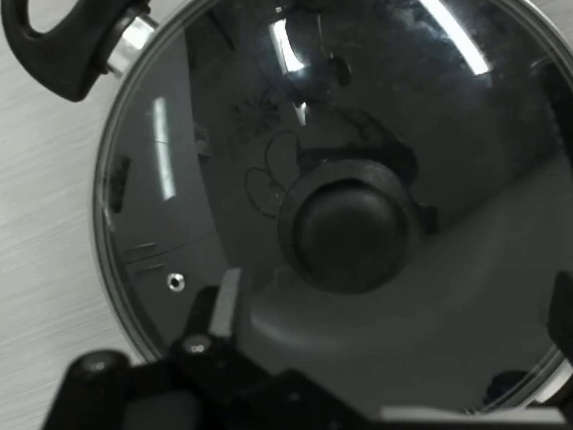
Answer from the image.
Point (82, 127) is at a depth of 0.390 m.
Point (64, 83) lies at roughly 0.283 m from the camera.
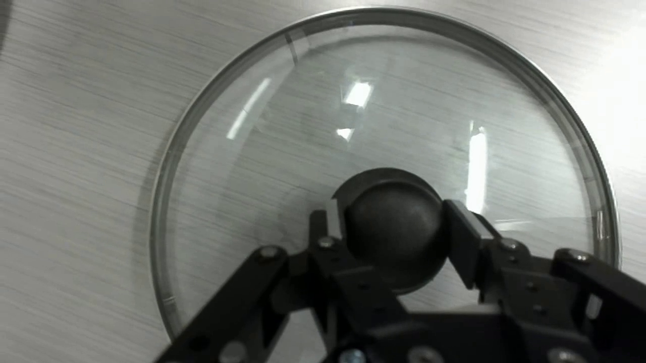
The lid seen at (404, 65) is at a depth of 0.225 m.
Point (556, 184) lies at roughly 0.214 m from the camera.
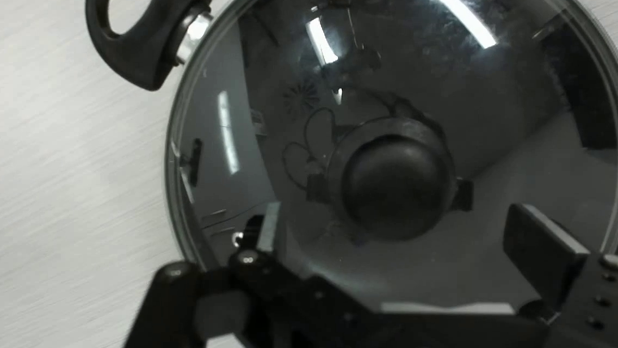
The pot handle seen at (148, 46) is at a depth of 0.238 m.
Point (552, 336) lies at roughly 0.079 m from the camera.
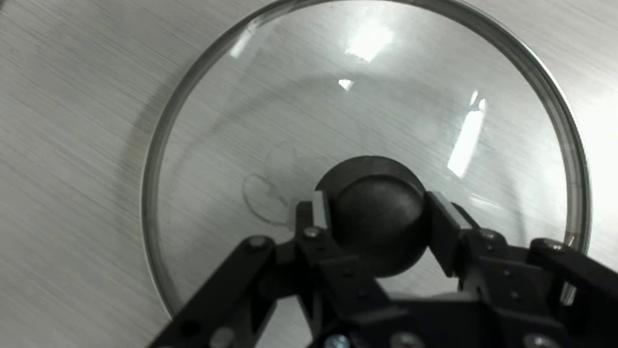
The knob seen at (377, 194) is at a depth of 0.151 m.
Point (364, 243) lies at roughly 0.148 m from the camera.
